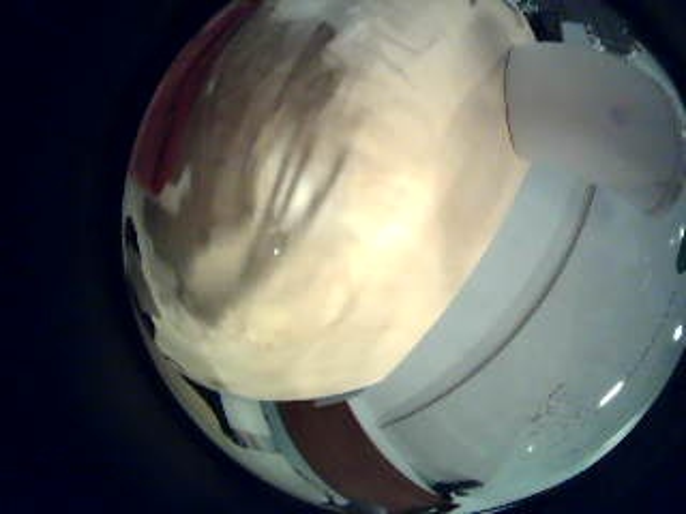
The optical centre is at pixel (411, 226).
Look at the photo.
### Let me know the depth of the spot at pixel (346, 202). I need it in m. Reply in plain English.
Close to 0.089 m.

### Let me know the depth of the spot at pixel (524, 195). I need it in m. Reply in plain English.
Close to 0.604 m.

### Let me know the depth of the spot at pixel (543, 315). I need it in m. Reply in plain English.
Close to 0.440 m.

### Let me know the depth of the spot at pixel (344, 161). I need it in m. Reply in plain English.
Close to 0.078 m.

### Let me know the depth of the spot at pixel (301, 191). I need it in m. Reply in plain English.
Close to 0.072 m.

